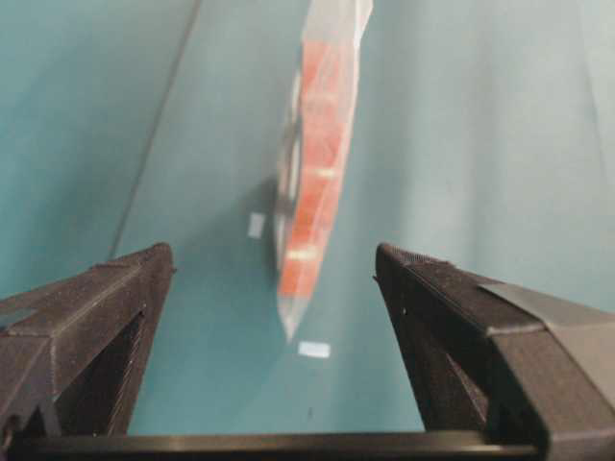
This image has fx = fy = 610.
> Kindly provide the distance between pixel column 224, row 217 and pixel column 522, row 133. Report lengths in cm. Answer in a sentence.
Measured in 3D, the distance from pixel column 224, row 217 to pixel column 522, row 133 is 22.8 cm.
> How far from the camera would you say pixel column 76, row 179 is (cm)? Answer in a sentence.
Relative to the camera, pixel column 76, row 179 sits at a depth of 40.0 cm.
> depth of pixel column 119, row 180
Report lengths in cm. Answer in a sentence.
Pixel column 119, row 180 sits 40.3 cm from the camera.
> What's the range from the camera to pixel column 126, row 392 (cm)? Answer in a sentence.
The estimated depth of pixel column 126, row 392 from the camera is 12.5 cm.
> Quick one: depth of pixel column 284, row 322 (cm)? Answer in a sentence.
The camera sees pixel column 284, row 322 at a depth of 36.6 cm.
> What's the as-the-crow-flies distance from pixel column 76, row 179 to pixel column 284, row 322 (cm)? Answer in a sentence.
A string stretched from pixel column 76, row 179 to pixel column 284, row 322 would measure 16.7 cm.
